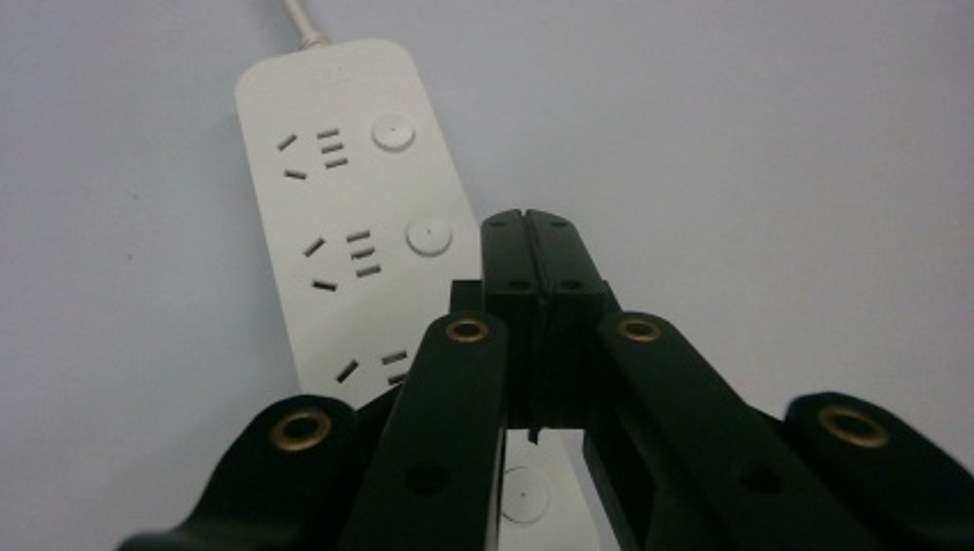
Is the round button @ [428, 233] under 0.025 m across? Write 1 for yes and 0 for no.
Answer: 1
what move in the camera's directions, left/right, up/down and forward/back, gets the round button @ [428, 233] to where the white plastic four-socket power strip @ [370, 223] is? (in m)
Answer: 0.020 m to the left / 0.003 m up / 0.001 m forward
